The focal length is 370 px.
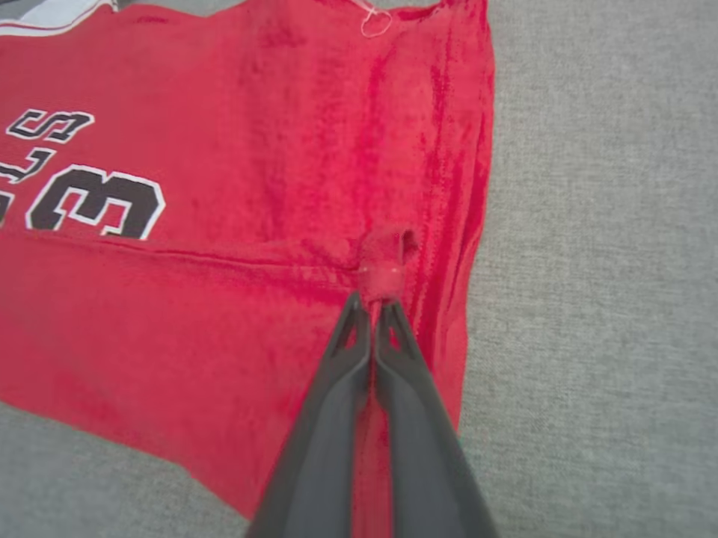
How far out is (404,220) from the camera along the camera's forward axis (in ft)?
0.47

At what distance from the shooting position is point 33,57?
24.7 centimetres

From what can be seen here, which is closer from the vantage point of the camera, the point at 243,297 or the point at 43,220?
the point at 243,297

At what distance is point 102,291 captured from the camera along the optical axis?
0.16 m

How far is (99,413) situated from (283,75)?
0.17 meters

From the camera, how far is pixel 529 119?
0.520 ft

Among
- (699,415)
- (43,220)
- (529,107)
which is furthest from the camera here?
(43,220)

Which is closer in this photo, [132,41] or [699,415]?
[699,415]

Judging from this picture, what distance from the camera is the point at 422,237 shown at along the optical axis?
138mm

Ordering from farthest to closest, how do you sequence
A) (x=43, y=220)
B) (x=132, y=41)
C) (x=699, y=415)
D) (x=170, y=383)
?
(x=132, y=41), (x=43, y=220), (x=170, y=383), (x=699, y=415)

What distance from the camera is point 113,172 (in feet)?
0.61

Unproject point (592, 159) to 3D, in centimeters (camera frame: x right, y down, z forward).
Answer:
(9.4, -4.4, 14.6)

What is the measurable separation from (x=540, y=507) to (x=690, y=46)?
0.680ft

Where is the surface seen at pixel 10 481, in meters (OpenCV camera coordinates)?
(-0.150, 0.092, 0.149)

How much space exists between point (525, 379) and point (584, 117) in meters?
0.11

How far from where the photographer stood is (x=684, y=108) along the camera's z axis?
14.8 centimetres

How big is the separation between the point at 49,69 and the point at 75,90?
1.76 inches

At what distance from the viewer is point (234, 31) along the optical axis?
0.21 meters

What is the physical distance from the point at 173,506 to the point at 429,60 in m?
0.21

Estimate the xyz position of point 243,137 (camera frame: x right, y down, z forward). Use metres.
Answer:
(-0.056, -0.063, 0.176)

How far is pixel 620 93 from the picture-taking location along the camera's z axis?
6.16 inches

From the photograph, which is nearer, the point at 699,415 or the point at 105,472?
the point at 699,415

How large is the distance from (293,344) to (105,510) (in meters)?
0.10
